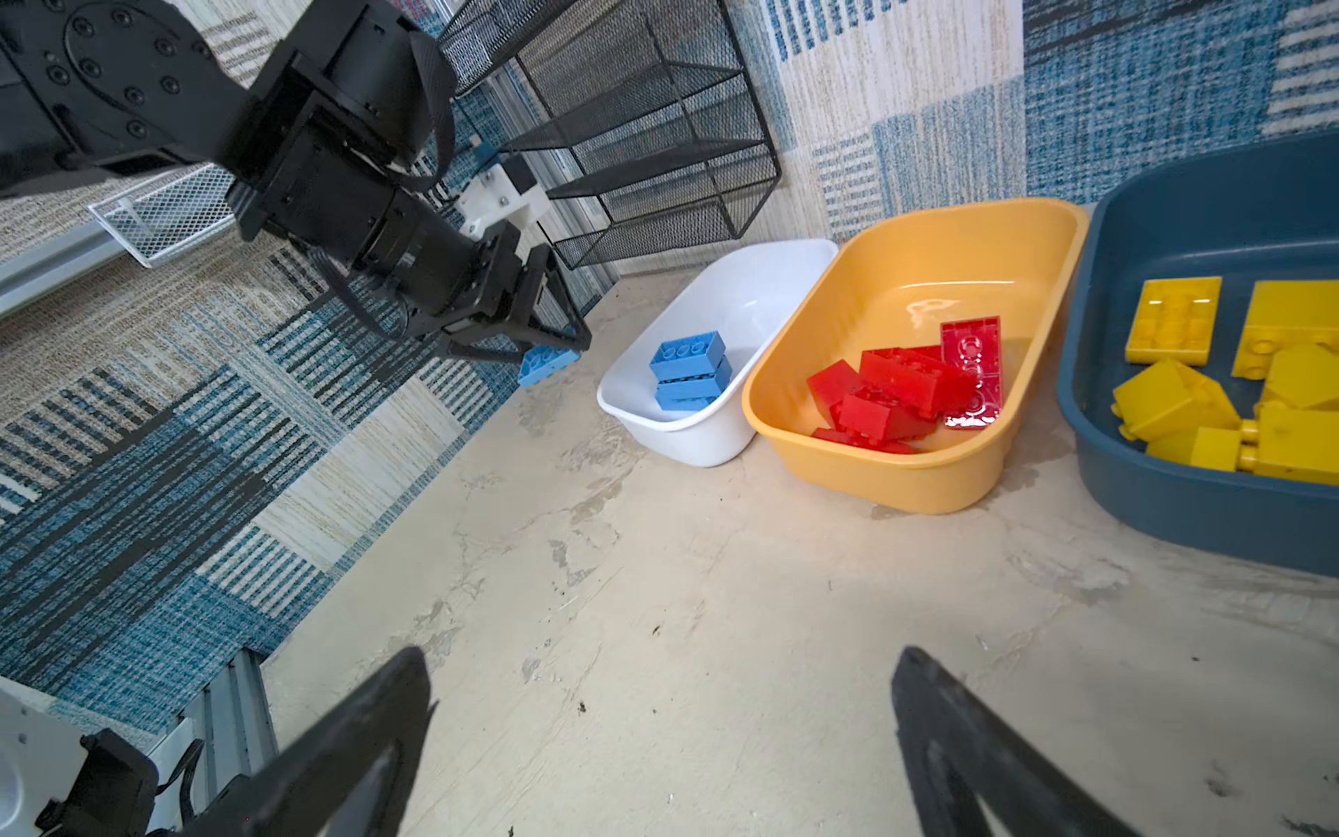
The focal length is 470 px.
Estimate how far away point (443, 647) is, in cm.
40.9
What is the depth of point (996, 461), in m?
0.254
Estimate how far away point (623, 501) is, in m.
0.429
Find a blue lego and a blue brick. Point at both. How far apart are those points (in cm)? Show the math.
Blue lego: at (541, 361), depth ≈ 39.2 cm
Blue brick: at (690, 356), depth ≈ 41.7 cm
Offset in the image plane ≈ 12.6 cm
Depth offset = 41.7 - 39.2 = 2.5 cm
Straight-line distance = √(offset in the image plane² + depth offset²) = √(12.6² + 2.5²) = 12.8 cm
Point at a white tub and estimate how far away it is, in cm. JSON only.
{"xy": [746, 294], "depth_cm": 54.1}
